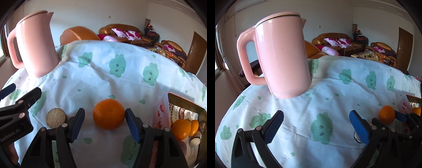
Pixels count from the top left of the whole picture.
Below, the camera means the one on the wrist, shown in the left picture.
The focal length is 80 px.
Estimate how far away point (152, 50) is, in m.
1.343
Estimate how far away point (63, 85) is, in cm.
16.7
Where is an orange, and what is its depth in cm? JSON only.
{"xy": [109, 114], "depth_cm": 9.9}
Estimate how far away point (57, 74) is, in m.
0.191
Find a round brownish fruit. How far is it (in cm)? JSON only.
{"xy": [56, 118], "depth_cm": 9.3}
